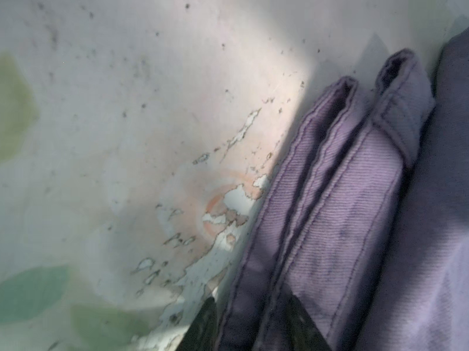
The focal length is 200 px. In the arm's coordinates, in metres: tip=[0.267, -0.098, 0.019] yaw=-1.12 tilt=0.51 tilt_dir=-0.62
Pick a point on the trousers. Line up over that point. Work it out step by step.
Trousers: at (373, 213)
Where the gripper would land: (253, 294)
Offset right in the picture ≈ 0.060 m
Offset up in the picture ≈ 0.033 m
Picture right, in the arm's axes = (cos(yaw), sin(yaw)) = (cos(-1.12), sin(-1.12)) = (0.436, -0.900)
Picture up, in the arm's axes = (-sin(yaw), cos(yaw)) = (0.900, 0.436)
Move = offset right · picture right + offset up · picture up = 0.060 · (0.436, -0.900) + 0.033 · (0.900, 0.436) = (0.056, -0.040) m
New position = tip + move = (0.267, -0.098) + (0.056, -0.040) = (0.323, -0.138) m
Length of the move = √(0.056² + (-0.040)²) = 0.069 m
Lined up already (within 0.02 m)? 0.069 ≥ 0.02, so no
